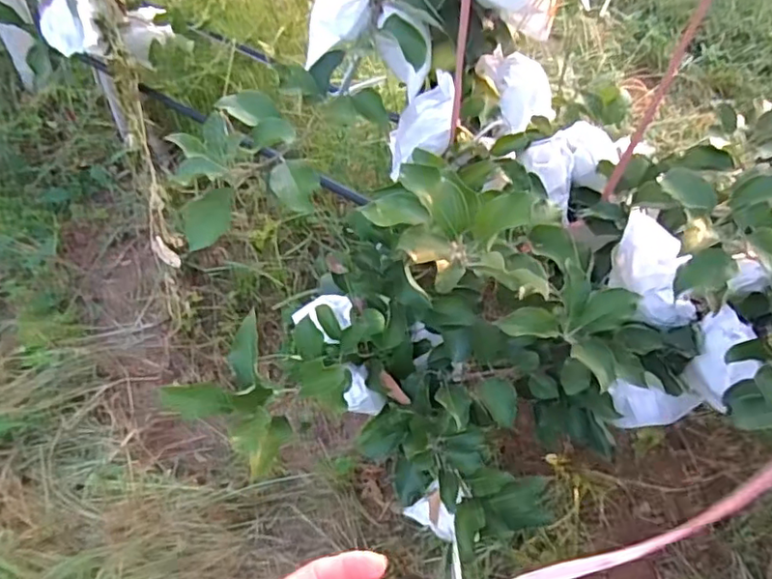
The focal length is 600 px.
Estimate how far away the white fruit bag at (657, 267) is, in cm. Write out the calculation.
Opposite edges: (618, 243), (696, 317)
True size ≈ 13.1 cm
Size in pixels = √((696 - 618)² + (317 - 243)²) = 108 px
Distance = focal length · true size / size in pixels = 600 · 13.1 / 108 = 72.8 cm
